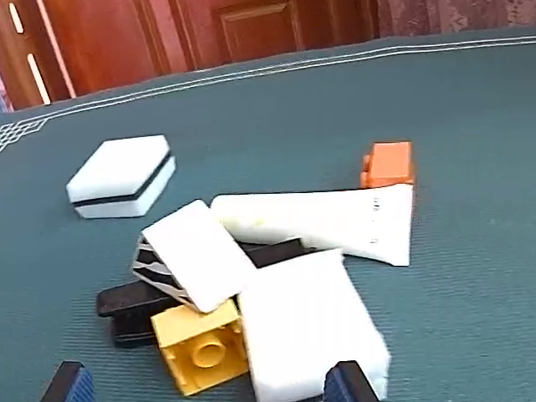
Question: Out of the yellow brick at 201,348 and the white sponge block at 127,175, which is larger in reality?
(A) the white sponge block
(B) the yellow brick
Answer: (A)

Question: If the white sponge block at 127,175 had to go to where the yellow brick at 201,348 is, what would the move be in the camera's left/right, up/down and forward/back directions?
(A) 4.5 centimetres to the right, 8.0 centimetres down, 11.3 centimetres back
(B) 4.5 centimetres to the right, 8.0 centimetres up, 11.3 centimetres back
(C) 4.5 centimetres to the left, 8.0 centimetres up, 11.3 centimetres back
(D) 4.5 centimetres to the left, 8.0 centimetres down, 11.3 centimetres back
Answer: (A)

